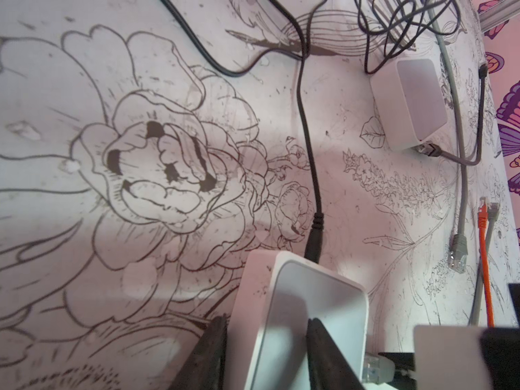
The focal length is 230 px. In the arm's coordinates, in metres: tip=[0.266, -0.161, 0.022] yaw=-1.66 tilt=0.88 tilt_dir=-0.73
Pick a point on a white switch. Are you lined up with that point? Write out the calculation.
White switch: at (306, 291)
Spot straight below the gripper: (265, 333)
Error right in the picture ≈ 0.015 m
Error up in the picture ≈ 0.015 m
Picture right, in the arm's axes = (cos(yaw), sin(yaw)) = (cos(-1.66), sin(-1.66)) = (-0.089, -0.996)
Picture up, in the arm's axes = (-sin(yaw), cos(yaw)) = (0.996, -0.089)
Move = error right * picture right + error up * picture up = 0.015 * (-0.089, -0.996) + 0.015 * (0.996, -0.089) = (0.014, -0.016) m
Goal = tip + move = (0.266, -0.161) + (0.014, -0.016) = (0.280, -0.177) m
Length of the move = sqrt(0.014^2 + (-0.016)^2) = 0.021 m
Lined up (within 0.02 m)? 0.021 >= 0.02, so no
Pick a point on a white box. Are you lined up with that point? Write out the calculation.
White box: at (410, 106)
Spot straight below the gripper: (265, 333)
Error right in the picture ≈ 0.139 m
Error up in the picture ≈ 0.139 m
Picture right, in the arm's axes = (cos(yaw), sin(yaw)) = (cos(-1.66), sin(-1.66)) = (-0.089, -0.996)
Picture up, in the arm's axes = (-sin(yaw), cos(yaw)) = (0.996, -0.089)
Move = error right * picture right + error up * picture up = 0.139 * (-0.089, -0.996) + 0.139 * (0.996, -0.089) = (0.126, -0.151) m
Goal = tip + move = (0.266, -0.161) + (0.126, -0.151) = (0.392, -0.312) m
Length of the move = sqrt(0.126^2 + (-0.151)^2) = 0.197 m
Lined up (within 0.02 m)? 0.197 >= 0.02, so no
